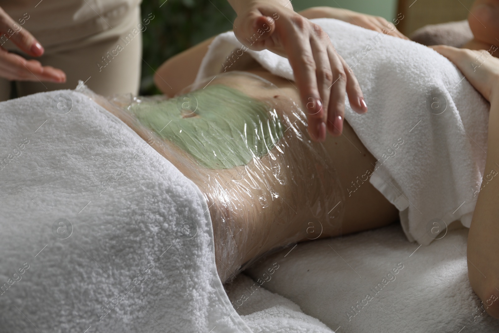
the green clay body mask at pixel (x=214, y=124) long side ... 217 millimetres
the plastic cling film wrap at pixel (x=241, y=163) camera depth ... 797 millimetres
camera range to the green clay body mask at pixel (x=214, y=124) ... 836 millimetres
